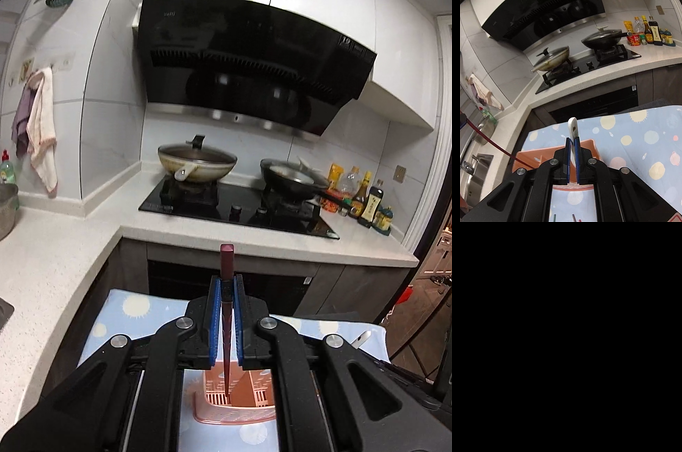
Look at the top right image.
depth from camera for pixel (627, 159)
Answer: Around 9.1 in
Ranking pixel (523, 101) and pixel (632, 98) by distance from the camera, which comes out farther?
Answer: Pixel (523, 101)
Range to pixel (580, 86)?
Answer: Around 21.6 in
